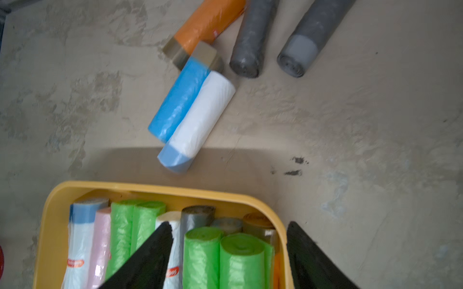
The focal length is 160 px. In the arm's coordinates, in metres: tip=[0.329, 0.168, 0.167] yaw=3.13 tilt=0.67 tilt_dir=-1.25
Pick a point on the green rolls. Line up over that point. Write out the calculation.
Green rolls: pixel (240, 260)
Going straight down, the gripper lands at: (248, 208)
Offset right in the image ≈ -0.006 m
Offset up in the image ≈ -0.043 m
Image right, in the arm's axes = (cos(yaw), sin(yaw)) = (cos(3.13), sin(3.13)) = (-1.000, 0.012)
Image up, in the arm's axes = (-sin(yaw), cos(yaw)) = (-0.012, -1.000)
Move = offset right · image right + offset up · image up = -0.006 · (-1.000, 0.012) + (-0.043) · (-0.012, -1.000) = (0.007, 0.043) m
New position = tip + move = (0.329, 0.168) + (0.007, 0.043) = (0.336, 0.211) m
Length of the move = √(0.007² + 0.043²) = 0.044 m
Lined up before the move (within 0.02 m)? 0.044 ≥ 0.02, so no
